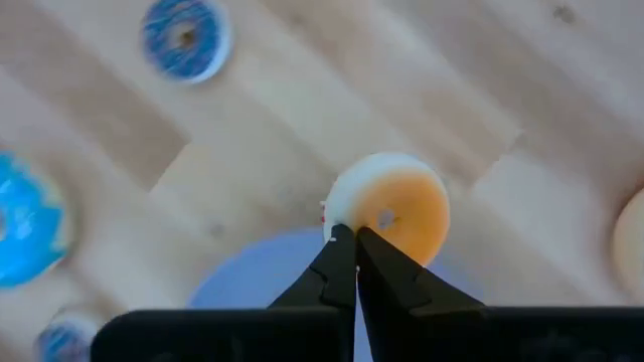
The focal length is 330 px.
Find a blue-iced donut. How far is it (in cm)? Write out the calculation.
Pixel: (186, 28)
Edge pixels: (144, 41), (230, 41)
Apparent size = 230 - 144 = 86 px
Real size ≈ 4.8 cm
Distance = focal length * real size / apparent size = 330 * 4.8 / 86 = 18.4 cm
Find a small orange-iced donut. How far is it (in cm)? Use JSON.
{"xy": [387, 195], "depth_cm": 11.5}
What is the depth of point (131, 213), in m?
0.210
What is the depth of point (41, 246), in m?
0.193
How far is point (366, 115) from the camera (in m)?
0.188
